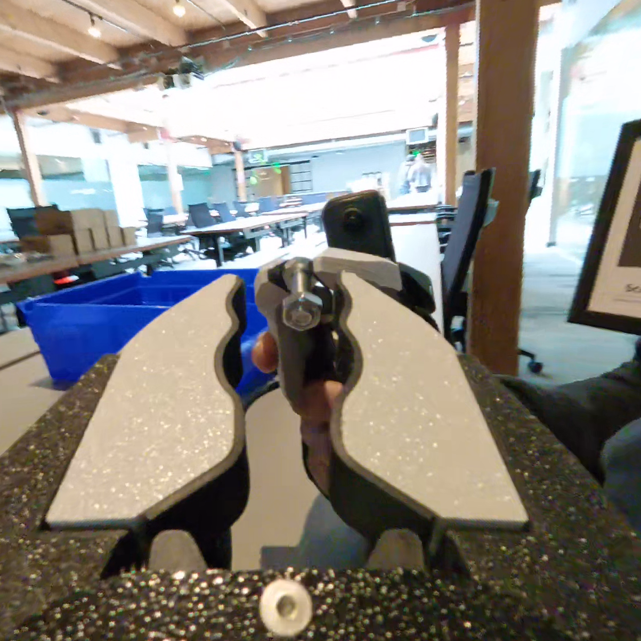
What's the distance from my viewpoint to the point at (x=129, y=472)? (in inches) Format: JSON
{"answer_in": 2.7}
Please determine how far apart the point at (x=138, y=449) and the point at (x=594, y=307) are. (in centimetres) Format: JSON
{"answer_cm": 75.2}
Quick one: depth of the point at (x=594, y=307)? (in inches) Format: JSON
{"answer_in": 26.8}
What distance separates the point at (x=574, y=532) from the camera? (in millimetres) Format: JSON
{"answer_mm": 65}
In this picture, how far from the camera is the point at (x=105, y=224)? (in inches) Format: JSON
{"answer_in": 110.8}
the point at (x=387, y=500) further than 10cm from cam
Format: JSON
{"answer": false}
